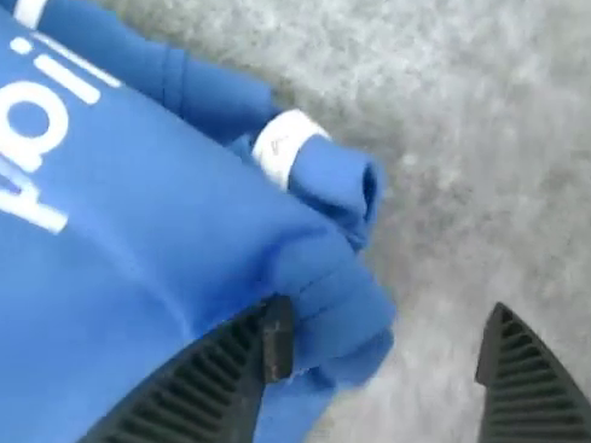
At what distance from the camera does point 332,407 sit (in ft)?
0.560

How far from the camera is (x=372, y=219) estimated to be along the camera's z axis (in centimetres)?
14.2

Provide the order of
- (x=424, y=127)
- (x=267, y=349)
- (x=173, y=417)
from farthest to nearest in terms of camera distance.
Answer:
(x=424, y=127)
(x=267, y=349)
(x=173, y=417)

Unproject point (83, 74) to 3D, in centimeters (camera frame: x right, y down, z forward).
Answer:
(-4.6, -3.2, 12.2)

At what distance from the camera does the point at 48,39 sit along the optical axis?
0.123 meters

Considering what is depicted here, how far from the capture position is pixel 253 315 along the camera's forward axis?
0.120 m

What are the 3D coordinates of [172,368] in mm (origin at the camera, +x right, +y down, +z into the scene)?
(-22, 27, 101)

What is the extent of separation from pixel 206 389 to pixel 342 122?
3.15 inches

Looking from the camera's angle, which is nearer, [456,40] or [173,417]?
[173,417]

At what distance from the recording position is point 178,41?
0.141 meters

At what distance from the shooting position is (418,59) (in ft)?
0.471

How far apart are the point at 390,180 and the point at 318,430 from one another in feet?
0.269

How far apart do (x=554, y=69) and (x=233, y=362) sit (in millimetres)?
112

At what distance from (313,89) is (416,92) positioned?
0.090ft

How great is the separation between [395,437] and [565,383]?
3.48 inches

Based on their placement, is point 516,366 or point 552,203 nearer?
point 516,366

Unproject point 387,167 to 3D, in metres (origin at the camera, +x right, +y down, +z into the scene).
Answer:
(0.025, -0.015, 0.151)

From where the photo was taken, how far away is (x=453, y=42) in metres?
0.143

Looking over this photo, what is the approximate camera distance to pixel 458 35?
14.2 cm

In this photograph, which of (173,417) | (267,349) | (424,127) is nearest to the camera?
(173,417)

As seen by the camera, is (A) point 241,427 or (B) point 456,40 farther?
(B) point 456,40

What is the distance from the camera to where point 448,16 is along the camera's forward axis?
141 millimetres

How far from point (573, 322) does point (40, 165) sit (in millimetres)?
153
